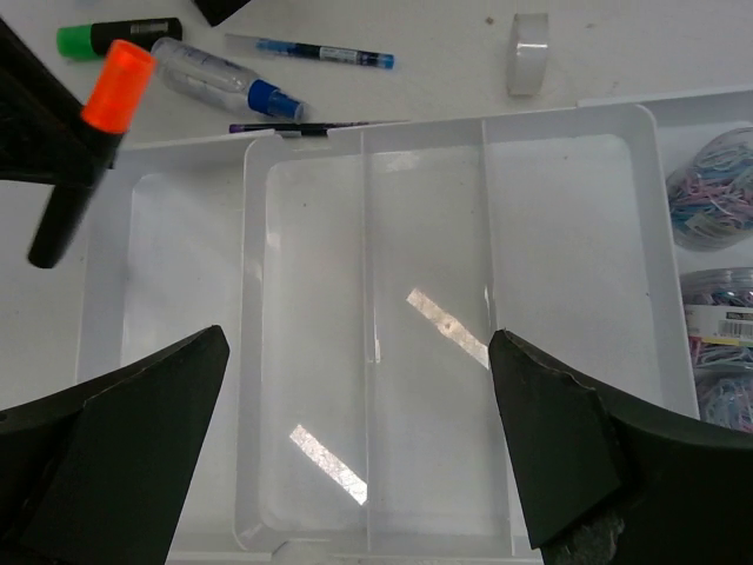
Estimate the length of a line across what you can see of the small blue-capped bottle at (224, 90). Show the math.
Real size: about 3.4 cm
Opposite edges: (218, 106), (235, 64)
Size in the image = sqrt((235 - 218)^2 + (106 - 64)^2) = 45 px
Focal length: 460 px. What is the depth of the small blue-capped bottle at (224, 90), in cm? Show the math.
Depth = focal length * real size / size in the image = 460 * 3.4 / 45 = 34.8 cm
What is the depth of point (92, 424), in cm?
8.1
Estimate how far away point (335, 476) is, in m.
0.301
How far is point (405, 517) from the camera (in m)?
0.290
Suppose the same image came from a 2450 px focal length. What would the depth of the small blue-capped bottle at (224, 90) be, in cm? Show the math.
Depth = focal length * real size / size in the image = 2450 * 3.4 / 45 = 185.1 cm
